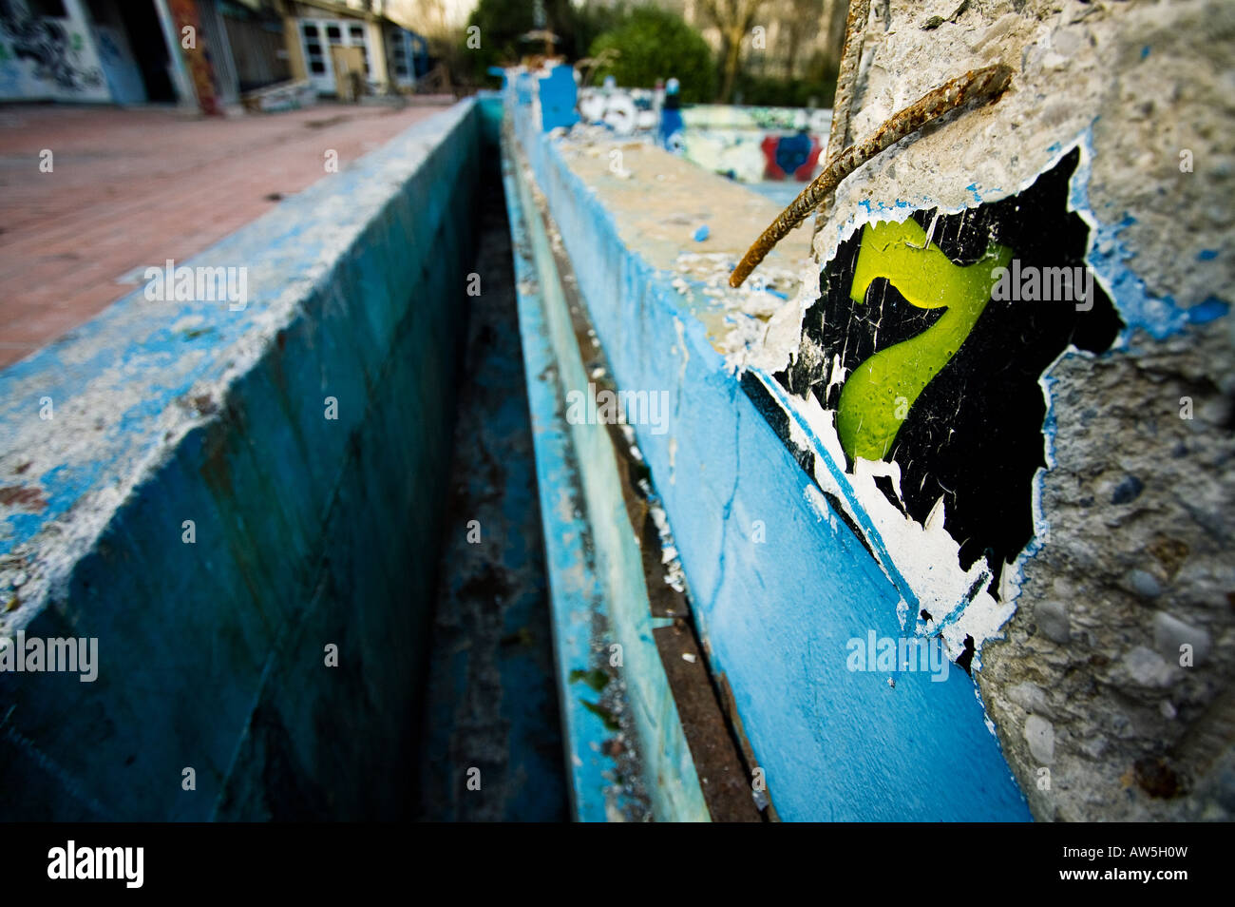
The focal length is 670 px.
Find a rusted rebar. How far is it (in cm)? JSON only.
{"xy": [875, 144], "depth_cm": 36.5}
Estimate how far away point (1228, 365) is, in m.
0.237
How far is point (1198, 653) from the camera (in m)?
0.252
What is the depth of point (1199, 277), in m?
0.240
